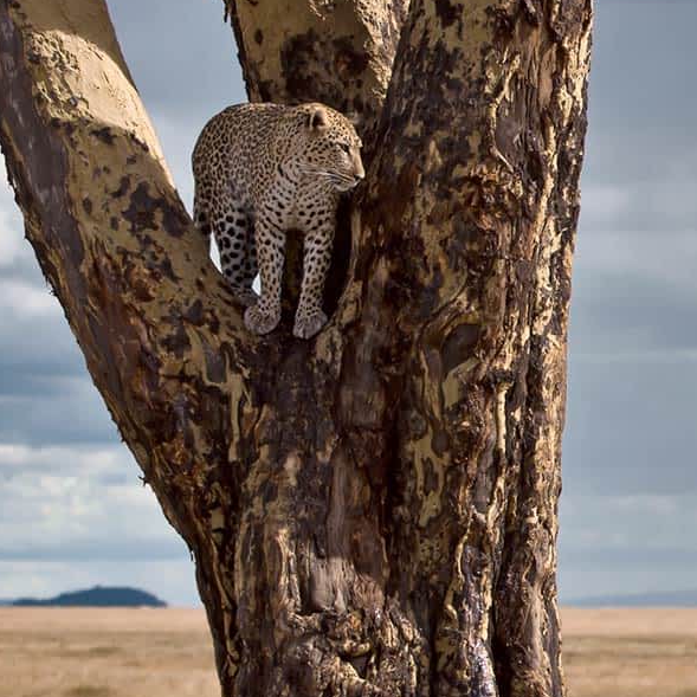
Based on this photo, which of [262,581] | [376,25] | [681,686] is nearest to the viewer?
[262,581]

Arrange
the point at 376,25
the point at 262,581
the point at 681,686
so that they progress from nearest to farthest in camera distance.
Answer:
the point at 262,581, the point at 376,25, the point at 681,686

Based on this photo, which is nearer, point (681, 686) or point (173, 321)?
point (173, 321)

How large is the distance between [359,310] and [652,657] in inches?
1888

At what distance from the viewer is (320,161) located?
1464cm

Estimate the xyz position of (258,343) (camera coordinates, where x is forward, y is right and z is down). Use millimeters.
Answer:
(14296, -415, -22)

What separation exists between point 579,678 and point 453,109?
39.3 meters

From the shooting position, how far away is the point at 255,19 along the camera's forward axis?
16.7 m

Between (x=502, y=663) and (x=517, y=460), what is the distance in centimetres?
91

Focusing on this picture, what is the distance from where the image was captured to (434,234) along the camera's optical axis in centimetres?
1334

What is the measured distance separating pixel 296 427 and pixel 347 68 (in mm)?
3352

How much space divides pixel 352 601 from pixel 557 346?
1.71 metres

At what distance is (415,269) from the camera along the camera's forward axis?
44.0ft

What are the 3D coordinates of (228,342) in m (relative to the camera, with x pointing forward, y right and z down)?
(14.16, -0.55, -0.03)

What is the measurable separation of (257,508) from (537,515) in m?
1.34

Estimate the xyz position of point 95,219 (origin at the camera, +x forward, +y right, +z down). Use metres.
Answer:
(14.40, -1.18, -0.60)

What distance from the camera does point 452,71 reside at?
13.7 m

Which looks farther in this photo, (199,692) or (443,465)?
(199,692)

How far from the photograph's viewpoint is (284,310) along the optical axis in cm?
1507

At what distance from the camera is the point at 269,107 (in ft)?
52.3

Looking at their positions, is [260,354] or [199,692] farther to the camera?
[199,692]

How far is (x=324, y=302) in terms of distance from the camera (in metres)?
14.9

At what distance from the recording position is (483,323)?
13314 mm
